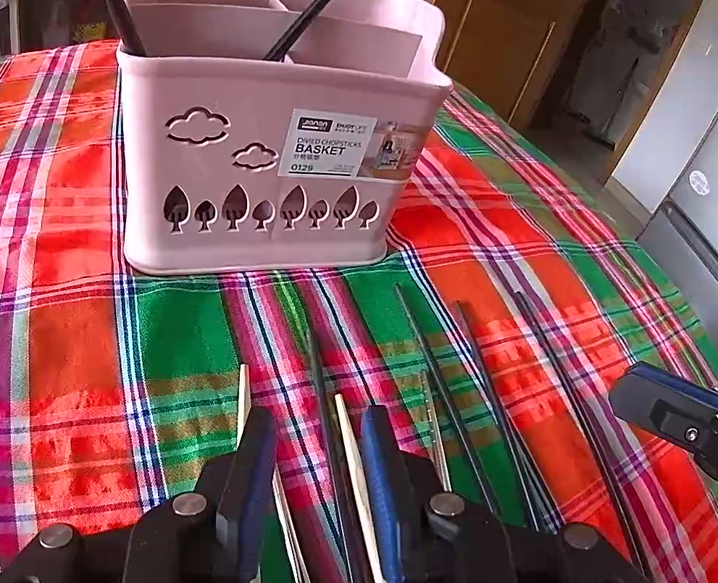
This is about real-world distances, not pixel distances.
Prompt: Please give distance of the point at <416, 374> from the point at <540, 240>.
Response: ~18.2 cm

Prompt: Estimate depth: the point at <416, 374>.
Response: 21.0 cm or so.

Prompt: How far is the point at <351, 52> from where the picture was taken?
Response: 20.1 cm from the camera.

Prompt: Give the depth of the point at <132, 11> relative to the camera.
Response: The camera is 14.6 cm from the point at <132, 11>.

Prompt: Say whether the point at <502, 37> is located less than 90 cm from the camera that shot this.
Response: No

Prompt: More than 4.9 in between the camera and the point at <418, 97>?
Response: Yes

